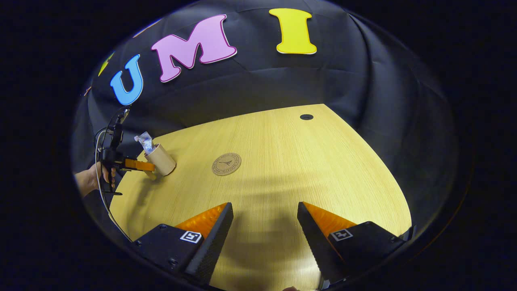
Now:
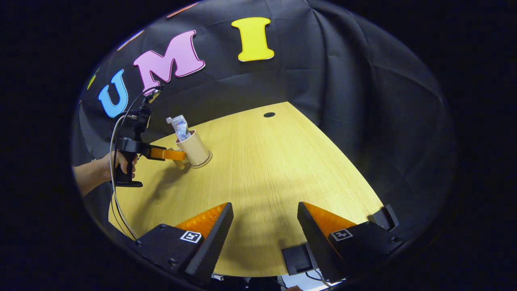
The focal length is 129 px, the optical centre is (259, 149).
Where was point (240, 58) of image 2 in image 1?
[278, 49]
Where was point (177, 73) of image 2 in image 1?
[202, 59]
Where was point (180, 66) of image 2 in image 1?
[206, 52]
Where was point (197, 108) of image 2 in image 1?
[223, 101]
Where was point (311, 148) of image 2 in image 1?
[359, 164]
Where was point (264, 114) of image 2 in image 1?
[300, 116]
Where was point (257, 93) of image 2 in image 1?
[294, 91]
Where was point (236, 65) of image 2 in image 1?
[272, 56]
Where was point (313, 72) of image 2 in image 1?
[353, 75]
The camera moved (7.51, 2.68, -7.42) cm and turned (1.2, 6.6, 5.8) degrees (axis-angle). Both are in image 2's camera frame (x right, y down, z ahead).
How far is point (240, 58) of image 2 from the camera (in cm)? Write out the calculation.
In image 1: (278, 49)
Lens distortion: too large to triangulate
Estimated depth ≈ 43.6 cm
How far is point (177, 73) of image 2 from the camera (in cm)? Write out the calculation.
In image 1: (202, 59)
Lens distortion: too large to triangulate
Estimated depth ≈ 40.9 cm
